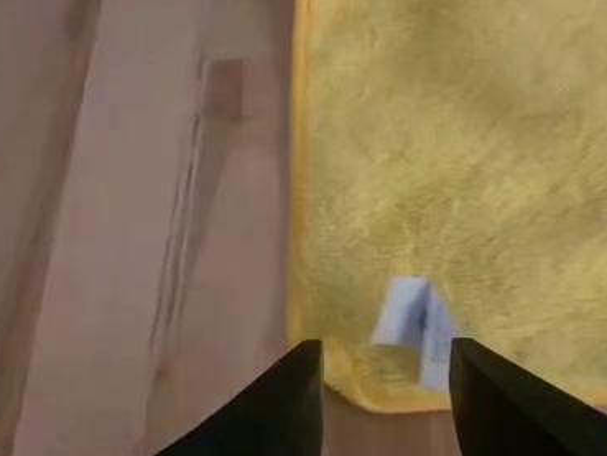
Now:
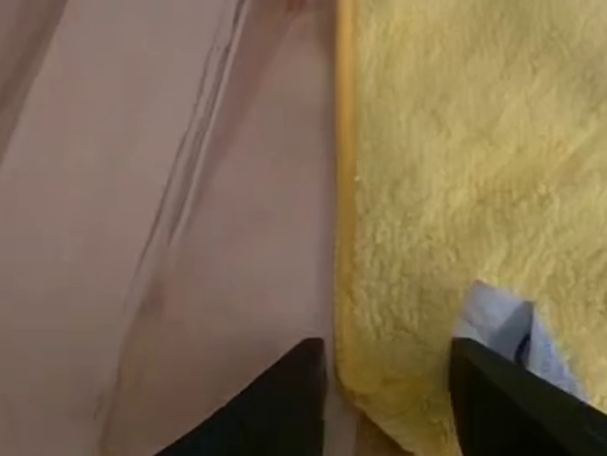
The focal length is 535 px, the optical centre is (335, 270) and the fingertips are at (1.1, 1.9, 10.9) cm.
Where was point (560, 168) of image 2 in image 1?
[462, 176]
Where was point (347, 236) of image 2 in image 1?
[296, 239]
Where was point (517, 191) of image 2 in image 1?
[426, 197]
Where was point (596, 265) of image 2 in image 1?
[487, 250]
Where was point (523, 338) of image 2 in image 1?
[424, 308]
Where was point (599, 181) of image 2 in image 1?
[494, 184]
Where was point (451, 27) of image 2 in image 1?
[378, 72]
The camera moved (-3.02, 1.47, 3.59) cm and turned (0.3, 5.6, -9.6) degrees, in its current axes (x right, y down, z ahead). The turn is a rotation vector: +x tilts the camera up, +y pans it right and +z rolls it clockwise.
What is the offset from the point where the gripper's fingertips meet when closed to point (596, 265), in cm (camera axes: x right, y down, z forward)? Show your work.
Same point in image 1: (487, 250)
Lens distortion: small
Corrected for the turn = (487, 250) rotated by (-0.3, -5.6, 9.6) degrees = (433, 274)
Parallax in x = 433 − 596 = -163 px
Pixels from centre = 433 − 335 = 98 px
Depth = (focal length × move right − pixels from centre × move ahead) ÷ parallax = (535 × (-3.02) − 98 × 3.59) ÷ (-163) = (-1615.7 − 351.82) ÷ (-163) = -1967.52 ÷ (-163) = 12.1 cm
Right of the camera = (x − centre x) × depth ÷ focal length = (596 − 335) × 12.1 ÷ 535 = 5.9 cm
Down from the camera = (y − centre y) × depth ÷ focal length = (265 − 270) × 12.1 ÷ 535 = -0.1 cm
Offset = (right, down, depth) − fingertips = (5.9, -0.1, 12.1) − (1.1, 1.9, 10.9) = (4.8, -2.0, 1.2) cm
Is that point where the fingertips would close? no
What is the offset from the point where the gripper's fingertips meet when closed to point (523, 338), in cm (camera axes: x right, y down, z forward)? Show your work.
Same point in image 1: (424, 308)
Lens distortion: small
Corrected for the turn = (424, 308) rotated by (-0.3, -5.6, 9.6) degrees = (364, 320)
Parallax in x = 364 − 523 = -159 px
Pixels from centre = 364 − 335 = 29 px
Depth = (focal length × move right − pixels from centre × move ahead) ÷ parallax = (535 × (-3.02) − 29 × 3.59) ÷ (-159) = (-1615.7 − 104.11) ÷ (-159) = -1719.81 ÷ (-159) = 10.8 cm
Right of the camera = (x − centre x) × depth ÷ focal length = (523 − 335) × 10.8 ÷ 535 = 3.8 cm
Down from the camera = (y − centre y) × depth ÷ focal length = (338 − 270) × 10.8 ÷ 535 = 1.4 cm
Offset = (right, down, depth) − fingertips = (3.8, 1.4, 10.8) − (1.1, 1.9, 10.9) = (2.7, -0.5, -0.1) cm
Is that point where the fingertips would close? maybe
